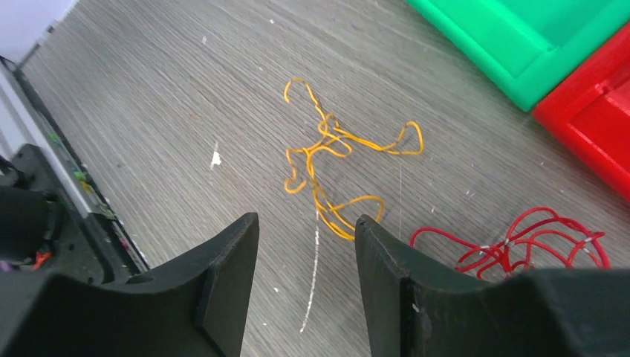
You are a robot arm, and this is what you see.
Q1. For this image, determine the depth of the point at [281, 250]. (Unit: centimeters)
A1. 22.1 cm.

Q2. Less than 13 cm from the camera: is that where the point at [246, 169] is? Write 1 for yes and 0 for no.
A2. 0

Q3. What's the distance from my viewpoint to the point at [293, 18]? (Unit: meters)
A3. 0.268 m.

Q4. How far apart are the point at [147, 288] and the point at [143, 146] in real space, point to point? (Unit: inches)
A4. 10.4 in.

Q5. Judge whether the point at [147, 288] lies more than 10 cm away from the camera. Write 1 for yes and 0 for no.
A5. 0

